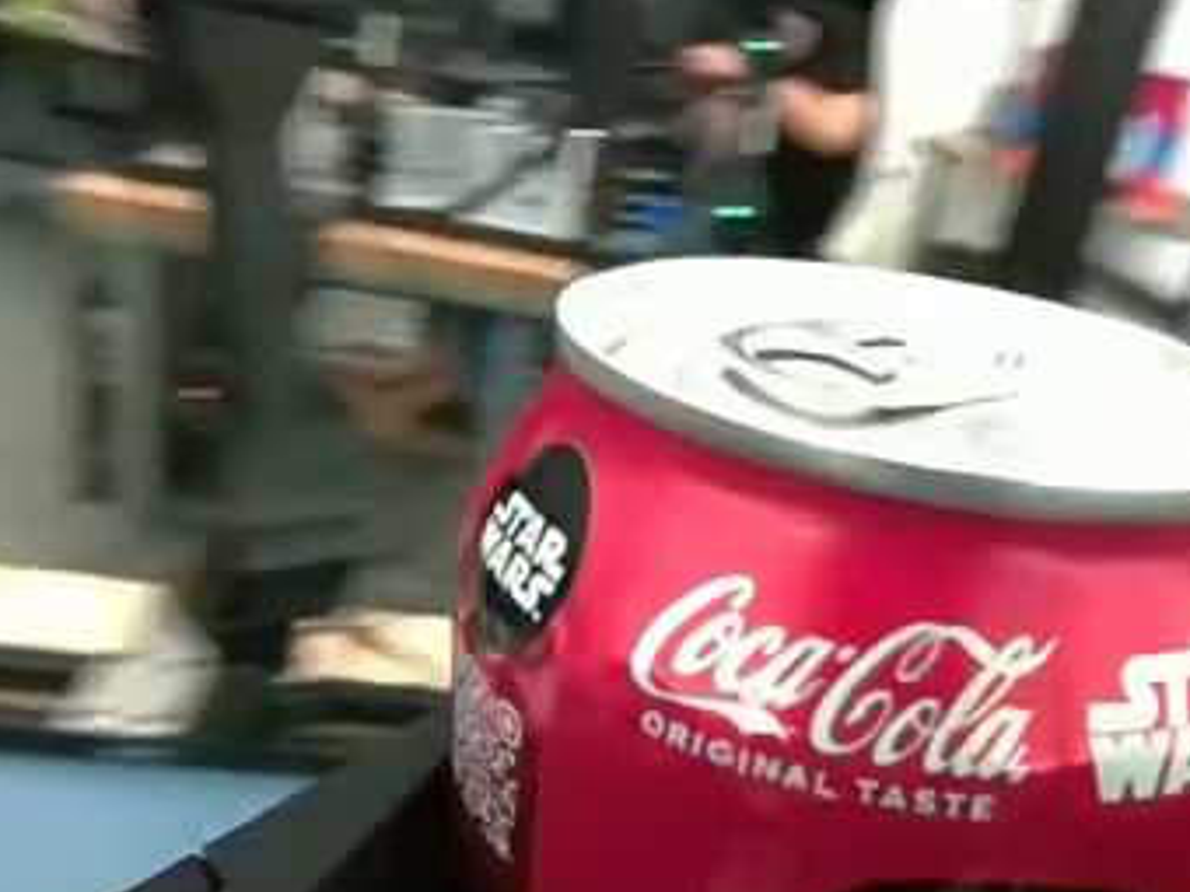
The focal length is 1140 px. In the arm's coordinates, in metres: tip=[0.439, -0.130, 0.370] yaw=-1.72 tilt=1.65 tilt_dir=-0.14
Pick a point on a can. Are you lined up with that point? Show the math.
Can: at (887, 683)
Spot straight below the gripper: (825, 766)
Offset right in the image ≈ -0.006 m (as if seen from straight overhead; perspective puts the point's pixel right of the landing spot)
Offset up in the image ≈ -0.037 m (as if seen from straight overhead; perspective puts the point's pixel above the landing spot)
Image right, in the arm's axes = (cos(yaw), sin(yaw)) = (cos(-1.72), sin(-1.72)) = (-0.149, -0.989)
Image up, in the arm's axes = (-sin(yaw), cos(yaw)) = (0.989, -0.149)
Move = offset right × image right + offset up × image up = -0.006 × (-0.149, -0.989) + (-0.037) × (0.989, -0.149) = (-0.036, 0.011) m
New position = tip + move = (0.439, -0.130) + (-0.036, 0.011) = (0.403, -0.119) m
Distance to move = √((-0.036)² + 0.011²) = 0.038 m
Lined up (within 0.02 m)? 0.038 ≥ 0.02, so no
